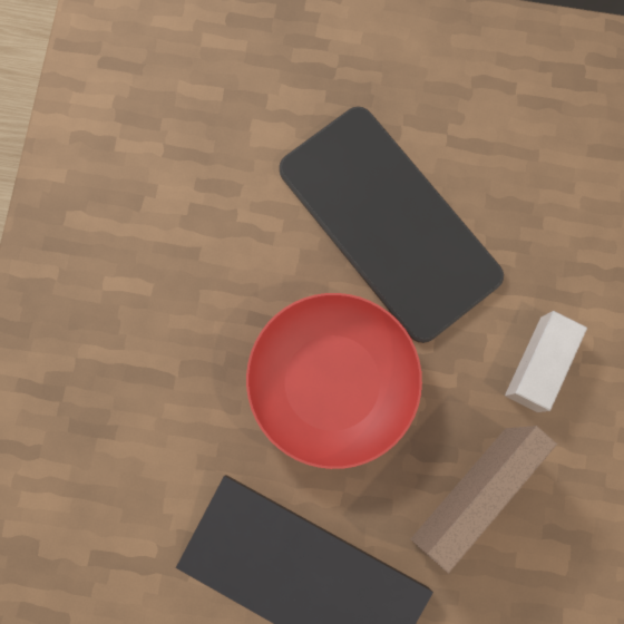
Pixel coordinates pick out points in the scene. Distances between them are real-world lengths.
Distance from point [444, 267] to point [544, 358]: 8 cm
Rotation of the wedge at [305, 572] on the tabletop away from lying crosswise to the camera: 28°
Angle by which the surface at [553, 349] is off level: 0°
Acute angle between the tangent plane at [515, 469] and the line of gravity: 90°
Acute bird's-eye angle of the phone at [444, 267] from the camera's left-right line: 52°
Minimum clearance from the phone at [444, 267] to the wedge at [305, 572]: 13 cm
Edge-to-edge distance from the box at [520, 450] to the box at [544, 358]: 2 cm
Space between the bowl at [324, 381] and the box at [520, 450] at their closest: 5 cm
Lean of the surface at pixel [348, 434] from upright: 65°
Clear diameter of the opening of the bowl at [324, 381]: 10 cm
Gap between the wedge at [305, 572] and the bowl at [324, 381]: 3 cm
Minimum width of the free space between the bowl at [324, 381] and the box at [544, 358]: 6 cm
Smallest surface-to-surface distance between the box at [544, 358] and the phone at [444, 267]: 3 cm
